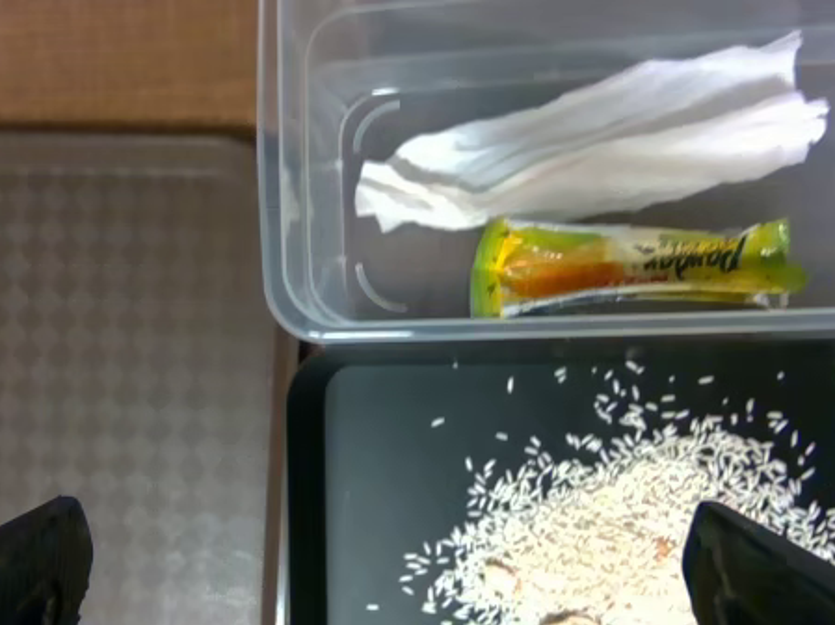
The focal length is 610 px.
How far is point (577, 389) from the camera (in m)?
0.281
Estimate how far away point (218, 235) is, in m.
0.296
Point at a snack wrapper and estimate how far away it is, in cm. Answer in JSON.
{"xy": [553, 266], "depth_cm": 26.3}
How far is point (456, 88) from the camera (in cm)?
28.3
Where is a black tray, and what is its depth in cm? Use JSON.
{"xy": [378, 477], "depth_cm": 28.7}
